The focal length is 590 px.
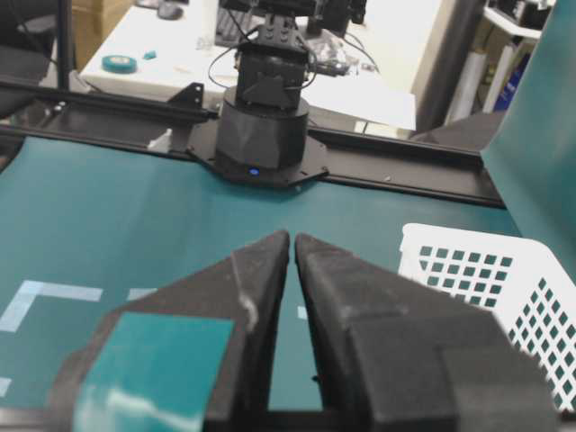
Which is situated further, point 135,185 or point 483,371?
point 135,185

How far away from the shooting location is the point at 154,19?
1.578m

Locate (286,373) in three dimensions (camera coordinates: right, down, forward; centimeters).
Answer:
(0.2, 13.2, 51.6)

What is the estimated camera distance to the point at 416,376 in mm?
75

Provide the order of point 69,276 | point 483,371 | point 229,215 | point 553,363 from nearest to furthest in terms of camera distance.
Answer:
point 483,371
point 553,363
point 69,276
point 229,215

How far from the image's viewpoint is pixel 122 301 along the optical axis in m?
0.557

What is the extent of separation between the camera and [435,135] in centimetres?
119.7

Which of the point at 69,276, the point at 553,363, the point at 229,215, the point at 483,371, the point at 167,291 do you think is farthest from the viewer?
the point at 229,215

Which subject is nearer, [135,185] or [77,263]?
[77,263]

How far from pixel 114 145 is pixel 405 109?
28.28 inches

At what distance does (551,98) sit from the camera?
0.778m

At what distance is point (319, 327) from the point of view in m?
0.119

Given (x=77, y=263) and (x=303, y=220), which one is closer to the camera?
(x=77, y=263)

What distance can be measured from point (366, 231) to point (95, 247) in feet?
1.083

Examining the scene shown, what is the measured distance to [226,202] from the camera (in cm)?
74.8

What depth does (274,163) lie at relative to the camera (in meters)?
0.816

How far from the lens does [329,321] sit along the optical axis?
105mm

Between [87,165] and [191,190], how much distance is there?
14.3cm

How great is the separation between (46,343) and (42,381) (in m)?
0.042

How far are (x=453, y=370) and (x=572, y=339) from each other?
45.2cm

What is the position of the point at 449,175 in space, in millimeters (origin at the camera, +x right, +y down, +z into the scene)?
(264, -79, 936)

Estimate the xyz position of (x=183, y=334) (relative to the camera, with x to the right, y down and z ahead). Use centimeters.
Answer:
(-1.4, 1.5, 8.1)

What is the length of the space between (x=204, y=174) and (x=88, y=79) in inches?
20.65
